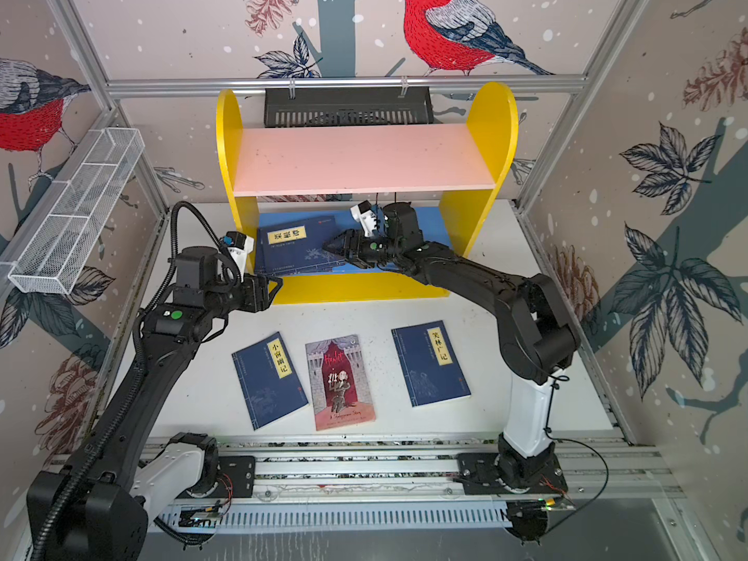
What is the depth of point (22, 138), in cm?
72.0
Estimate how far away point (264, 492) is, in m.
0.727
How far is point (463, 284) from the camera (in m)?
0.620
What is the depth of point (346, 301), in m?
1.012
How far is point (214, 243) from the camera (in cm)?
67.5
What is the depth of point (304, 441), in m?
0.810
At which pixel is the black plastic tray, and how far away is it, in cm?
(298, 111), 95.5 cm
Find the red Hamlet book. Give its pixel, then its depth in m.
(341, 395), 0.839 m
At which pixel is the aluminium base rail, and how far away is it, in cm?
(306, 472), 76.1 cm
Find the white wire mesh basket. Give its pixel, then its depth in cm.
(51, 263), 70.5 cm
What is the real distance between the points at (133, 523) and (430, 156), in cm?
72.6
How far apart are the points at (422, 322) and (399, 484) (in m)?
0.354
